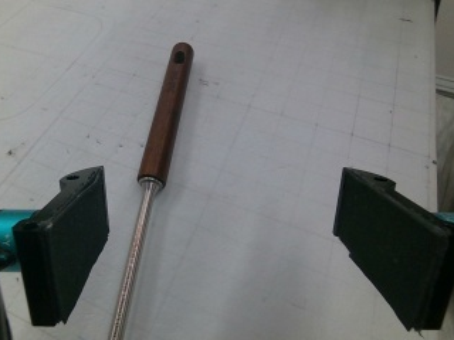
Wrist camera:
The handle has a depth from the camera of seven inches.
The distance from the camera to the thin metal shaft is seven inches.
